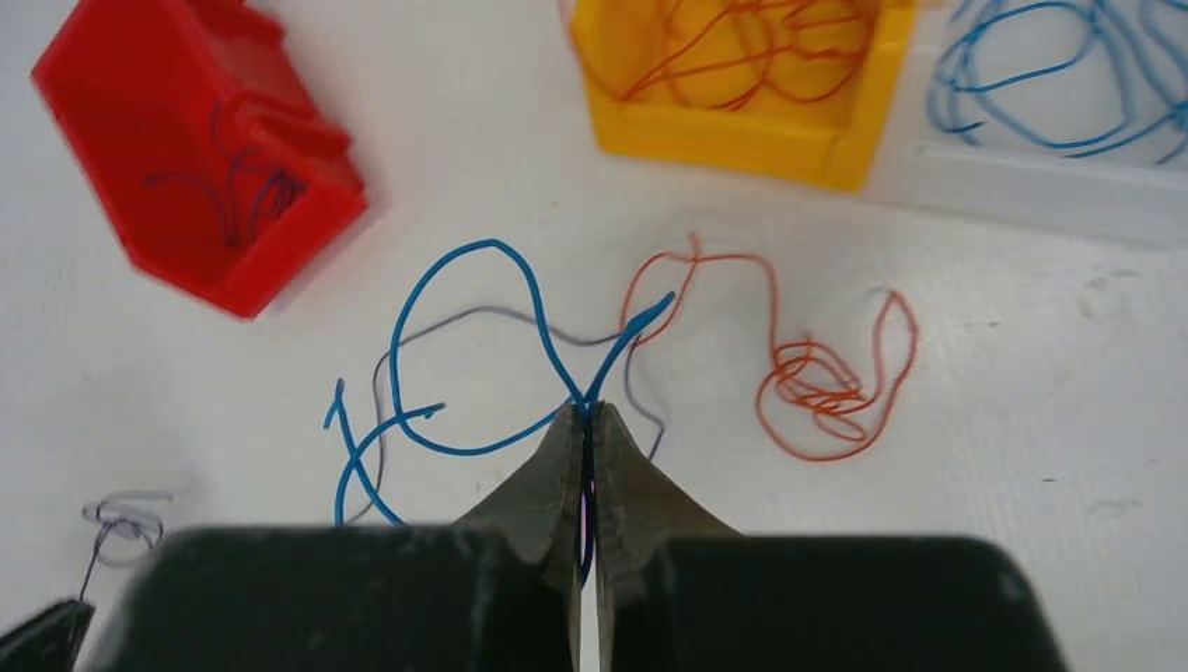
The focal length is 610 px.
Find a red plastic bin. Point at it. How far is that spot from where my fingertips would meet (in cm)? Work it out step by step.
Where the fingertips would meet: pixel (589, 413), depth ≈ 14.9 cm
Red plastic bin: pixel (266, 266), depth ≈ 35.5 cm
Forward = object depth - fingertip depth = 35.5 - 14.9 = 20.6 cm
Right of the fingertips ≈ -19.2 cm
Down from the fingertips ≈ -6.2 cm
Total distance = √(forward² + right² + down²) = √(20.6² + (-19.2)² + (-6.2)²) = 28.8 cm
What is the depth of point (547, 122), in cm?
32.7
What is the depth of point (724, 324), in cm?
30.2
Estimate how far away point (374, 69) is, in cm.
36.3
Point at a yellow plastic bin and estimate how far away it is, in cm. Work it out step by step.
Location: (729, 133)
Opposite edges: (587, 95), (891, 95)
Size in pixels = 891 - 587 = 304 px
Real size ≈ 11.9 cm
Distance from the camera = focal length × real size / size in pixels = 610 × 11.9 / 304 = 23.9 cm
